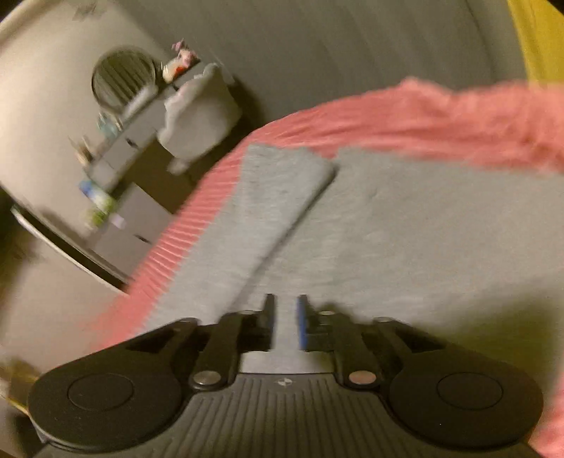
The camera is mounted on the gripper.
Question: What is the distance between the camera and the surface at (328, 164)? [cm]
Answer: 24 cm

Question: Compute the depth of the surface at (445, 233) in camera coordinates. [cm]
Answer: 15 cm

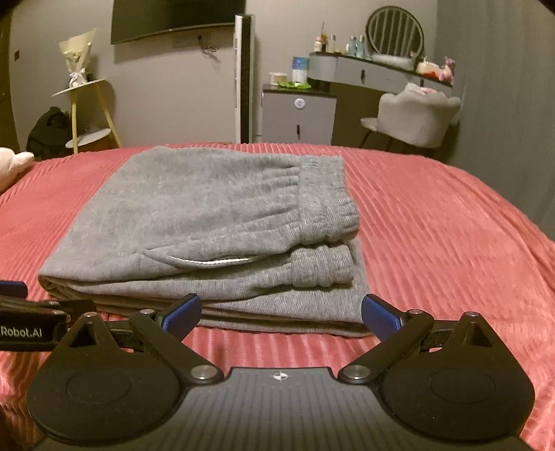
Question: What is the distance between the camera and the surface at (315, 243)? [cm]
Answer: 20 cm

Question: Compute the depth of the surface at (165, 71) in camera coordinates. [cm]
Answer: 137 cm

